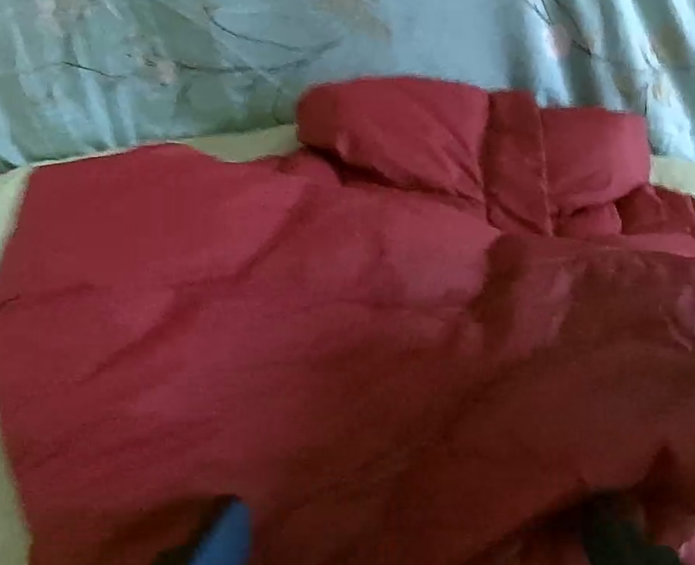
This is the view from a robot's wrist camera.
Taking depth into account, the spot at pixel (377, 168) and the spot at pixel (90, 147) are 0.338 m apart.
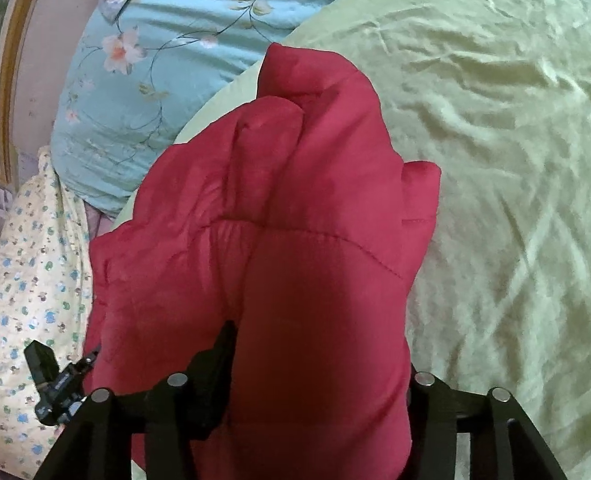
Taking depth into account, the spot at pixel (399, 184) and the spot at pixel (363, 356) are 0.074 m apart.
